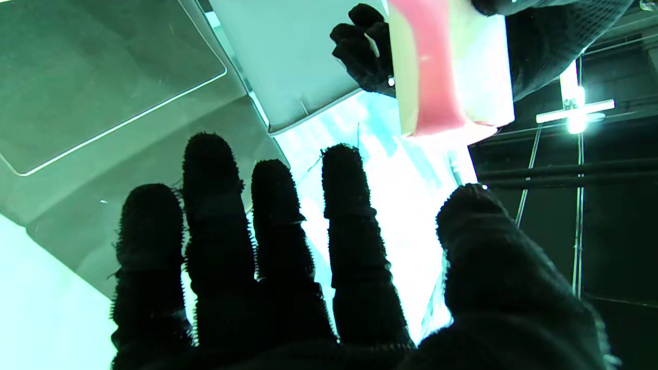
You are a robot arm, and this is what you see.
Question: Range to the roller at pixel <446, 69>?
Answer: Approximately 4.0in

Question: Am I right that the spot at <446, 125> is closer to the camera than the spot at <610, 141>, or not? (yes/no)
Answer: Yes

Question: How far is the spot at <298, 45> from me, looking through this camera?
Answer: Approximately 12.3in

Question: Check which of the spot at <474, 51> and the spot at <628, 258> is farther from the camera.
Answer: The spot at <628, 258>

